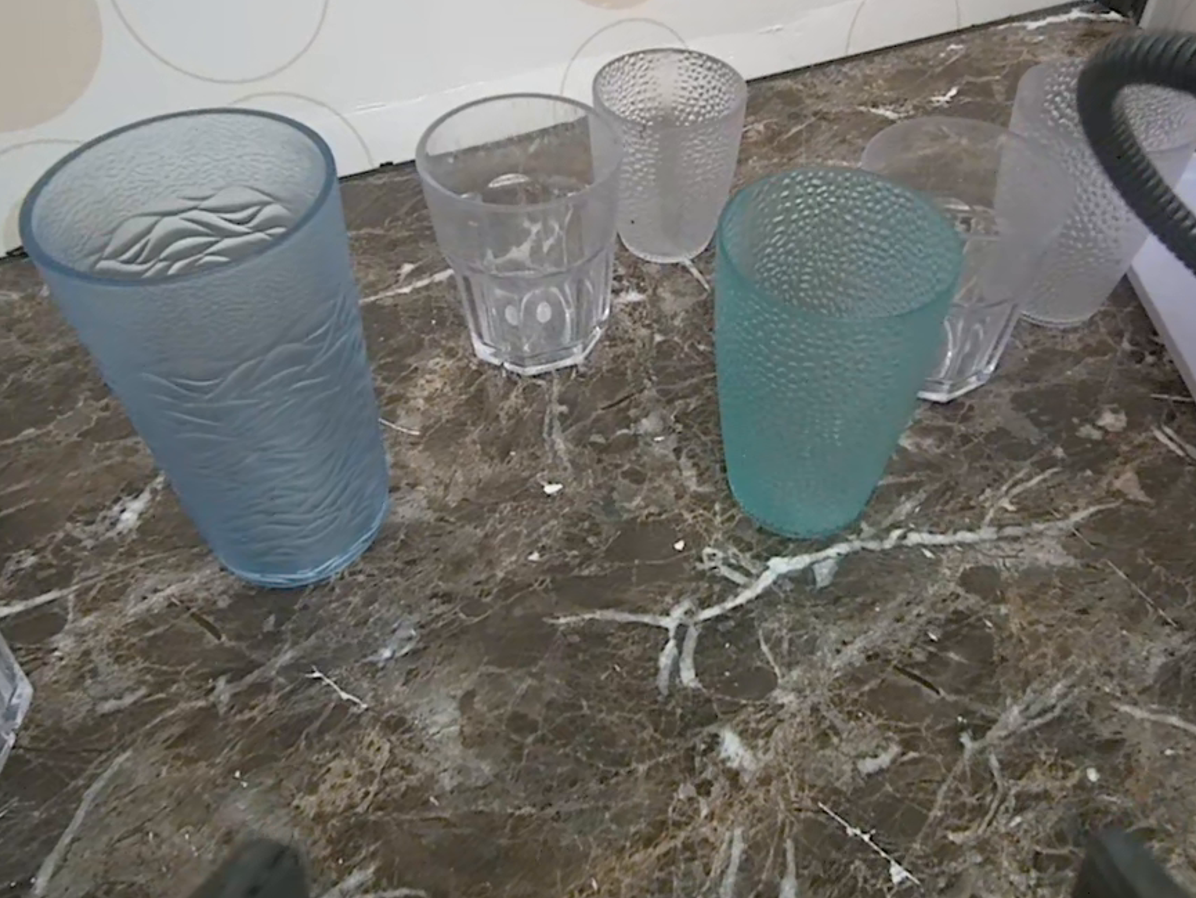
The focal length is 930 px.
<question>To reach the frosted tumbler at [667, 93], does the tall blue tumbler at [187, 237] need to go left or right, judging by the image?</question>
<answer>right</answer>
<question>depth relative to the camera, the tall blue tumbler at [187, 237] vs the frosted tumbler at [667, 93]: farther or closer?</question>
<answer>closer</answer>
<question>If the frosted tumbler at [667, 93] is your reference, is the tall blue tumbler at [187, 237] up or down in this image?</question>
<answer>down</answer>
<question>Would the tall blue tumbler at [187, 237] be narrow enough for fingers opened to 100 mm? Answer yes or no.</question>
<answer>yes</answer>
